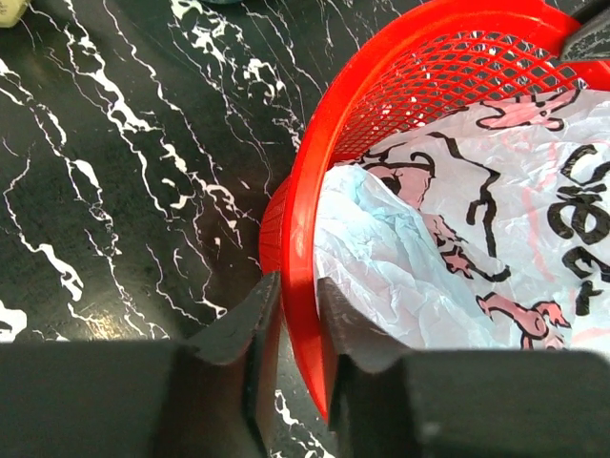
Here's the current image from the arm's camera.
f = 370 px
Question: Find the depth of the surface at (x=508, y=291). A rough figure will do.
Answer: 18 cm.

Question: Please verify whether the lens is less than 12 cm from the surface at (x=397, y=197). (yes/no)
Answer: No.

Question: please estimate depth for the surface at (x=41, y=176)
A rough figure will do.
Answer: 30 cm.

Question: Compare the depth of the surface at (x=338, y=26) and the surface at (x=539, y=107); which is closer to the camera?
Answer: The surface at (x=539, y=107).

Question: How far off is the surface at (x=557, y=238) from whoever took this picture? A rough figure will do.
Answer: 17 cm.

Question: At what distance from the camera does the surface at (x=132, y=35) appear? A rough figure will do.
Answer: 32 cm.

Question: The surface at (x=132, y=35) from the surface at (x=557, y=238), distance? A rough figure will do.
Answer: 36 cm.

